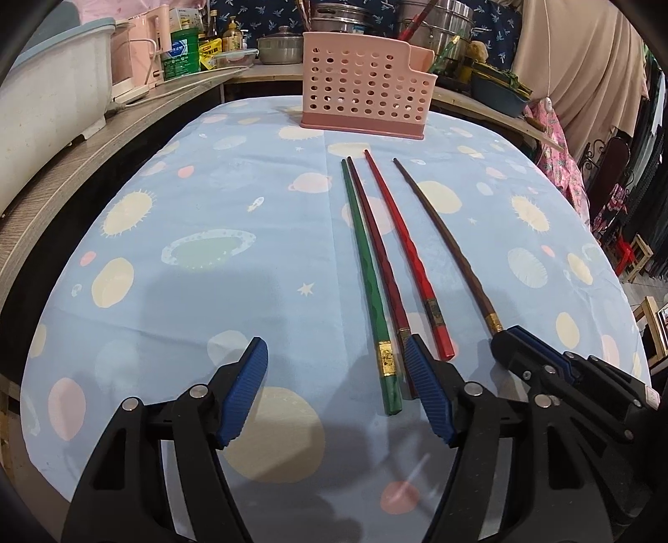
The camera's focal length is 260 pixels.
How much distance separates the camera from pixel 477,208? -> around 23.0 centimetres
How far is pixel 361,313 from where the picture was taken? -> around 14.9 centimetres
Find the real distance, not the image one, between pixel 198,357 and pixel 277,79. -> around 65.5 centimetres
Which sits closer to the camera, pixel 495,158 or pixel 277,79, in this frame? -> pixel 495,158
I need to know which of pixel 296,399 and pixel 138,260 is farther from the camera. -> pixel 138,260
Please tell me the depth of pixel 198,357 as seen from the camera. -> around 12.3 centimetres
